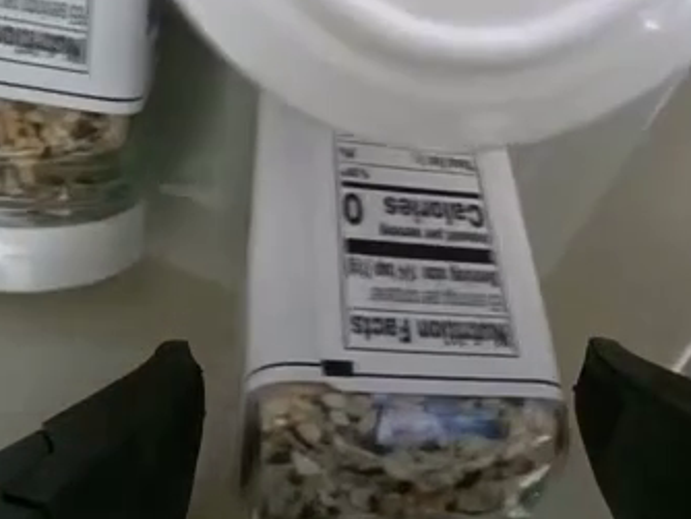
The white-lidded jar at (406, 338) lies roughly 2.7 centimetres from the fingertips.
